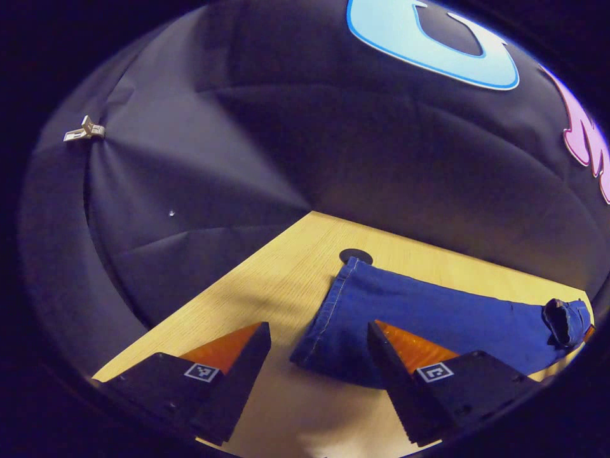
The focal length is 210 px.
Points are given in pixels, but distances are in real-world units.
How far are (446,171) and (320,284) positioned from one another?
0.268 metres

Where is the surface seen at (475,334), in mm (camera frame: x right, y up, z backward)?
(213, -153, -155)

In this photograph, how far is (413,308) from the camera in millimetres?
208

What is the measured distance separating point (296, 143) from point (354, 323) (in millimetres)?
332

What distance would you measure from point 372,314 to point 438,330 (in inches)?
3.48

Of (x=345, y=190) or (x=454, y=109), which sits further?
(x=345, y=190)

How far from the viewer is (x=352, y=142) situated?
0.960ft

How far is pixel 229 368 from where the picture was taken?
0.073 meters

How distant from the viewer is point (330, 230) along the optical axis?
1.251 ft

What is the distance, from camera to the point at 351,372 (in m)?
0.138

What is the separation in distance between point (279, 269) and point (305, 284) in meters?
0.047

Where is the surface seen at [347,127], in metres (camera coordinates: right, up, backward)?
(0.063, 0.181, -0.277)

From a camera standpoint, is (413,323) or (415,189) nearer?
(413,323)

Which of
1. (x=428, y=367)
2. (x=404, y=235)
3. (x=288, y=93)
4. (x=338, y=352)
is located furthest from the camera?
(x=404, y=235)

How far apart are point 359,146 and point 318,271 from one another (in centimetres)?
22.7

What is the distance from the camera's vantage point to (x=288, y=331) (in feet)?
0.634

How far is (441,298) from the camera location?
0.720 ft

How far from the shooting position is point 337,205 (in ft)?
1.304

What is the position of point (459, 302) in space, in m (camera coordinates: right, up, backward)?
(0.218, -0.119, -0.209)

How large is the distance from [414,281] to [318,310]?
0.486ft

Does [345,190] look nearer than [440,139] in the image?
No

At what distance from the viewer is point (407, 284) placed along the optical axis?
0.248m

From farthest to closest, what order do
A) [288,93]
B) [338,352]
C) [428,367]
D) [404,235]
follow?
[404,235] → [288,93] → [338,352] → [428,367]
